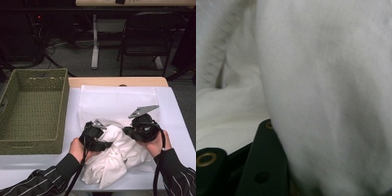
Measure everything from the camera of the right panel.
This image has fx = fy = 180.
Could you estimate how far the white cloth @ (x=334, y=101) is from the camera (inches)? 2.4 inches
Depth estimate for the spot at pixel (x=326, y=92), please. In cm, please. 6.2 centimeters
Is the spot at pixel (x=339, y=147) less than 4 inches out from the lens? yes
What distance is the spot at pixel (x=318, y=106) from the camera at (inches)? 2.5 inches
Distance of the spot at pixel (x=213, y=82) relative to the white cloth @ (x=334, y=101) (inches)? 5.6 inches
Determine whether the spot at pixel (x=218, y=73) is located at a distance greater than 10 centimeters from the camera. yes
